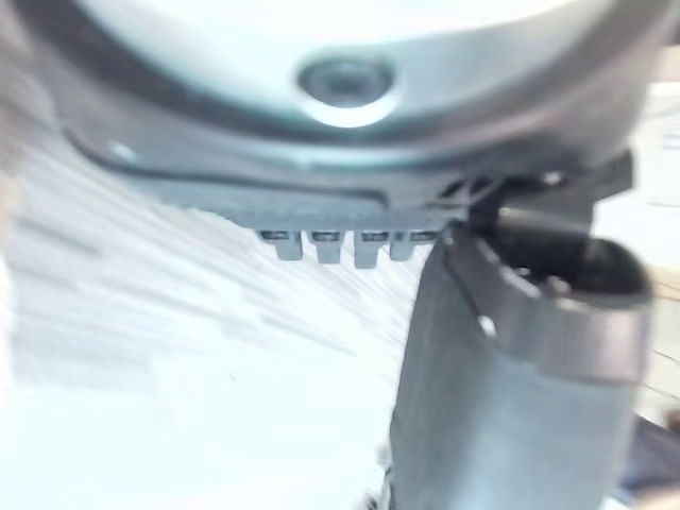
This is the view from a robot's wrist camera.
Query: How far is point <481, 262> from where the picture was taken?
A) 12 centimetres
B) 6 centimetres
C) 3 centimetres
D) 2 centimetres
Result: B
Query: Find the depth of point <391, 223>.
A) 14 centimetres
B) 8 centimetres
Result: B
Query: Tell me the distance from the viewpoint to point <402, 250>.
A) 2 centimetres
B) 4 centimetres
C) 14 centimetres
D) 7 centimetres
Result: C
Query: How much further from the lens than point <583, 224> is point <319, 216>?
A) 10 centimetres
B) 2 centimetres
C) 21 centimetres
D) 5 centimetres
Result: B
